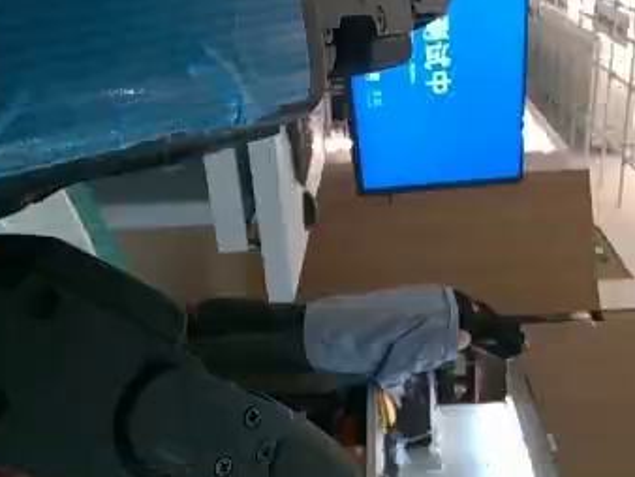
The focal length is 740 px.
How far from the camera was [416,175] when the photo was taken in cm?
160.7

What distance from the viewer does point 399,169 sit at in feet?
5.26

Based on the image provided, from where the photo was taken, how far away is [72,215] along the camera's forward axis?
1.285 ft

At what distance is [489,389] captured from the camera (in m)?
3.37

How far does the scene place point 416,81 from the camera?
4.846 ft

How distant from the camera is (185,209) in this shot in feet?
5.85

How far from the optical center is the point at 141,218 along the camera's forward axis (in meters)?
1.81

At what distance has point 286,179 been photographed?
4.852ft

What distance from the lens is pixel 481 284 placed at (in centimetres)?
345.7
